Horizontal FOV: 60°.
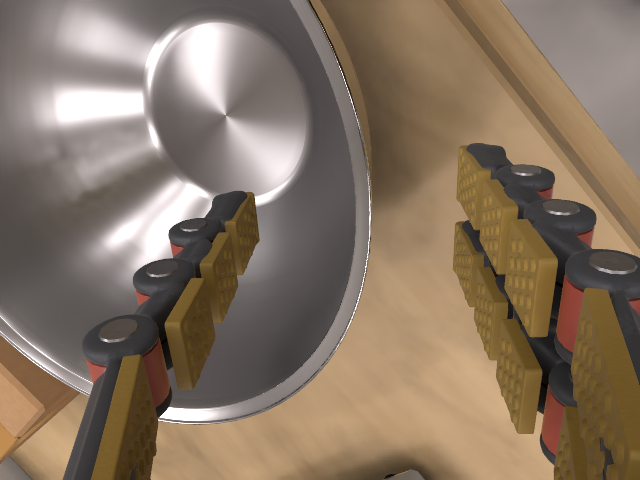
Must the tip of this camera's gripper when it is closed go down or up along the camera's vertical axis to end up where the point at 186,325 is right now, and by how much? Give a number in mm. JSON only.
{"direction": "down", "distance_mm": 19}

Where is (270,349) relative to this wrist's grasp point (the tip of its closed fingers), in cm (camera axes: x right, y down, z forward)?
(-3.6, 5.7, 11.6)

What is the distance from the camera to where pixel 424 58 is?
281 millimetres

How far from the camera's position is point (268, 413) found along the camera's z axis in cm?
43.9

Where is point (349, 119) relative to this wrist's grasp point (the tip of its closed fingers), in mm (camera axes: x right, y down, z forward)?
(-1, -38, 11)

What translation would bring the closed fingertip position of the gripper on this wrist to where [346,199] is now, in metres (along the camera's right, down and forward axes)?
(0.003, -0.020, 0.117)

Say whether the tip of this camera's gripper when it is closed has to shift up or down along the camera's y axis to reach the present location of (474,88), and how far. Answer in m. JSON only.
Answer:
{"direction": "up", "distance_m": 0.075}

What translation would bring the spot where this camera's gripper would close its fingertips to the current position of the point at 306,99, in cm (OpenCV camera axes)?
(-1.8, -7.8, 14.3)

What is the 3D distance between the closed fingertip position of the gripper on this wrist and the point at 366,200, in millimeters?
24

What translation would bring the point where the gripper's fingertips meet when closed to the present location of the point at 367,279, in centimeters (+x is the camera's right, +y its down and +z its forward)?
(2.0, 2.6, 18.2)

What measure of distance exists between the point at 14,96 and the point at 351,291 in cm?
24.1

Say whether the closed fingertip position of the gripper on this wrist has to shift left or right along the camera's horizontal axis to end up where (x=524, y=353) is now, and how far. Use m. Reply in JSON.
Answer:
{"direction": "right", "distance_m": 0.034}

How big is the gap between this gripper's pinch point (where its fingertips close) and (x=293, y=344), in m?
0.11

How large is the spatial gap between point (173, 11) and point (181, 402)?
0.706 feet

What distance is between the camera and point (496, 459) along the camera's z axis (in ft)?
1.22

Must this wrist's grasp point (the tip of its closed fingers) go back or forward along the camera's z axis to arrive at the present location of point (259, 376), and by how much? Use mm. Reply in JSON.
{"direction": "forward", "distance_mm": 100}

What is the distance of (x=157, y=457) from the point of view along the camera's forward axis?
0.52 metres

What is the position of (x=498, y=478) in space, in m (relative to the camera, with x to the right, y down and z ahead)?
(0.122, 0.163, 0.378)

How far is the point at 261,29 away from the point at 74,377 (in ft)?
0.71

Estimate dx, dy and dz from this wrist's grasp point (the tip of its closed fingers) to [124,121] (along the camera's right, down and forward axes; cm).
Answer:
(-13.6, -7.5, 18.5)
